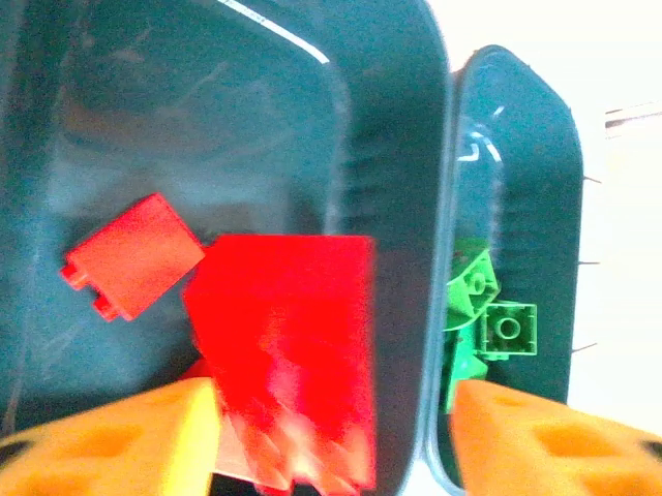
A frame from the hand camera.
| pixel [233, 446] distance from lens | 0.130 metres |
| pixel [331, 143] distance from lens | 0.225 metres |
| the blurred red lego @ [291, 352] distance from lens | 0.084 metres |
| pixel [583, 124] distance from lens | 0.464 metres |
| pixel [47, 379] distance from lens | 0.144 metres |
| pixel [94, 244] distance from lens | 0.141 metres |
